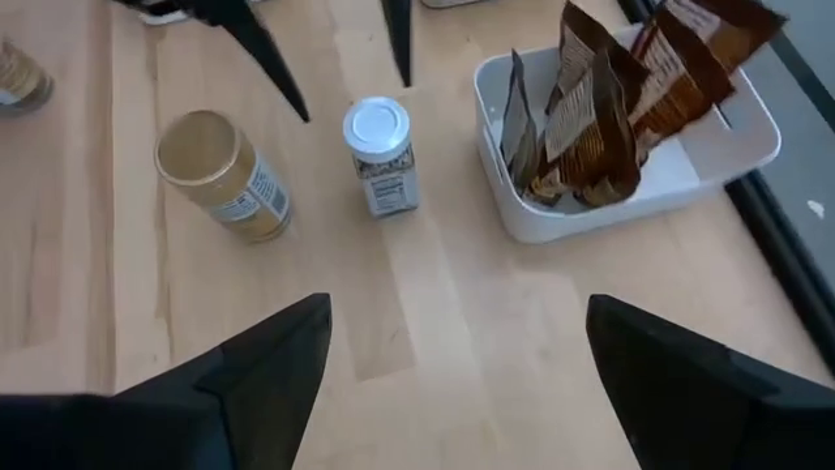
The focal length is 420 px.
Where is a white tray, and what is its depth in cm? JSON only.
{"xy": [726, 144], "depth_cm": 33.1}
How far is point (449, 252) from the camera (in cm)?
35.7
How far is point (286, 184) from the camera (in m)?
0.385
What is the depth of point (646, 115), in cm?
31.6
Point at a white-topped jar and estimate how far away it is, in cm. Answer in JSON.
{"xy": [375, 124], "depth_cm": 27.8}
